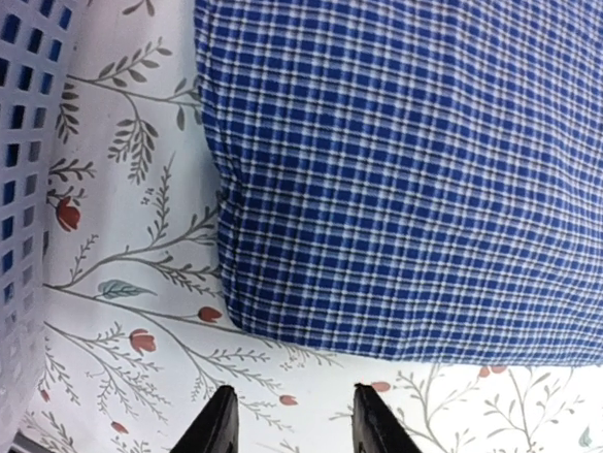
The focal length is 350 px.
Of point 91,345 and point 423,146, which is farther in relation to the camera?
point 91,345

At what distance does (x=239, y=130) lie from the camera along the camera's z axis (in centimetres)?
10.1

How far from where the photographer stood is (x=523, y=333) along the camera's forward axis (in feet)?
0.40

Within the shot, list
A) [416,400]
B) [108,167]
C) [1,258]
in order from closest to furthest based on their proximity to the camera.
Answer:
[1,258] → [108,167] → [416,400]

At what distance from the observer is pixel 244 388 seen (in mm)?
127

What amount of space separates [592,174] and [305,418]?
0.16 m

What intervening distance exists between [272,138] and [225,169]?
0.02 m

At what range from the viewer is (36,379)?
0.366 ft

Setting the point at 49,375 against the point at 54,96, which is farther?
the point at 49,375

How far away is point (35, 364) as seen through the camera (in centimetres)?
11.1

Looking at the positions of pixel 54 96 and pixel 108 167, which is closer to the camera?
pixel 54 96

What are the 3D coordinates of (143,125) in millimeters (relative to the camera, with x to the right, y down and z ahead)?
(-53, -34, 106)

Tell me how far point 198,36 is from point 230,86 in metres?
0.02

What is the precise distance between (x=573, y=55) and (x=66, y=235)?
21.1 cm

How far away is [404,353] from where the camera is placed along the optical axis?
4.68 inches

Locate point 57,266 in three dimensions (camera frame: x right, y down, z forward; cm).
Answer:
(-9.7, 1.6, 11.6)

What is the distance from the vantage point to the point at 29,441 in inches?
5.48

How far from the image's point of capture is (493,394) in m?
0.13

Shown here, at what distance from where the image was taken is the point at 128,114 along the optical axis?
0.10 meters

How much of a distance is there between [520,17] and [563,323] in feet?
0.42

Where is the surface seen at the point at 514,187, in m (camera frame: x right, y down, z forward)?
(0.075, -0.013, 0.107)

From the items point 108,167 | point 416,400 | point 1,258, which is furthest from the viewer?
point 416,400

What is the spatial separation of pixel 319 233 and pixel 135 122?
0.236 feet
